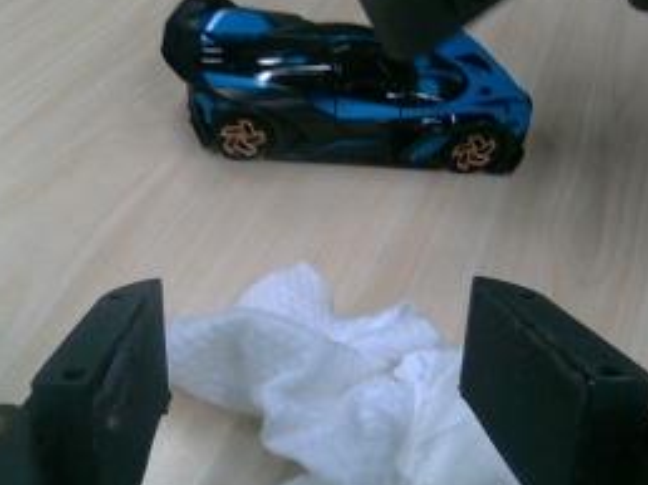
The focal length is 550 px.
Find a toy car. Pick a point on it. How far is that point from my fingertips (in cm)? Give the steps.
Where the fingertips would meet: pixel (310, 320), depth ≈ 11.4 cm
Toy car: pixel (302, 94), depth ≈ 19.8 cm
Forward = object depth − fingertip depth = 19.8 − 11.4 = 8.4 cm
Right of the fingertips ≈ 0.4 cm
Down from the fingertips ≈ -7.7 cm
Total distance = √(forward² + right² + down²) = √(8.4² + 0.4² + (-7.7)²) = 11.4 cm
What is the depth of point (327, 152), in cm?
21.0
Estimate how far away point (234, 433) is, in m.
0.151
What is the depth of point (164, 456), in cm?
14.6
